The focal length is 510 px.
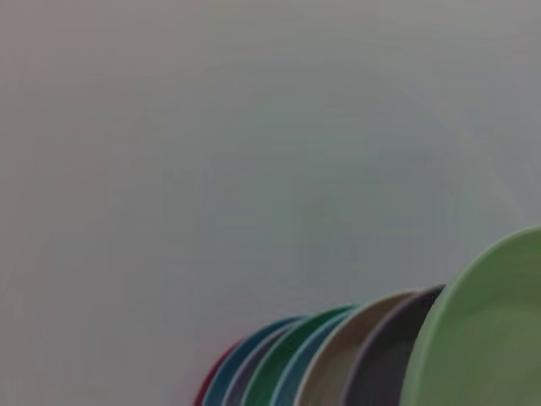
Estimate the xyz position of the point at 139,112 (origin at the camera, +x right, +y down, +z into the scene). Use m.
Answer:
(-0.110, -0.081, 0.455)

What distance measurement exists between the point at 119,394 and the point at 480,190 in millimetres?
376

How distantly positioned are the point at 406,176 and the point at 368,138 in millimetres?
52

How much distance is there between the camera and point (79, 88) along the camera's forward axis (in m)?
0.44

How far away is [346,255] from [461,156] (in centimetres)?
15.5

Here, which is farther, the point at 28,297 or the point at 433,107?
the point at 433,107

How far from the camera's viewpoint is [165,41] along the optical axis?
463 mm

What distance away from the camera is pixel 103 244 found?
0.44 meters

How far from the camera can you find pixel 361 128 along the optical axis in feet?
1.64

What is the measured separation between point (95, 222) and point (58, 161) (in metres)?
0.06

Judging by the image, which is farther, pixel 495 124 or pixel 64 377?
pixel 495 124

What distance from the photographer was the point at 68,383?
0.42 meters

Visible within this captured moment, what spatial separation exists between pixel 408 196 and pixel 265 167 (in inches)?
5.48

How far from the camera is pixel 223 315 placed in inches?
17.64

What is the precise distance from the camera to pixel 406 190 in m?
0.49

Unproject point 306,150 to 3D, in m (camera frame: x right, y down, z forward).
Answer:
(0.039, -0.051, 0.486)

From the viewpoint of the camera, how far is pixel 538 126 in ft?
1.72

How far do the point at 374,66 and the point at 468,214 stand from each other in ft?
0.56

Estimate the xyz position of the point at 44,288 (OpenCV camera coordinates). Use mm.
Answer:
(-178, 67, 420)

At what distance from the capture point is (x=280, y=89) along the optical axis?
49.2 centimetres
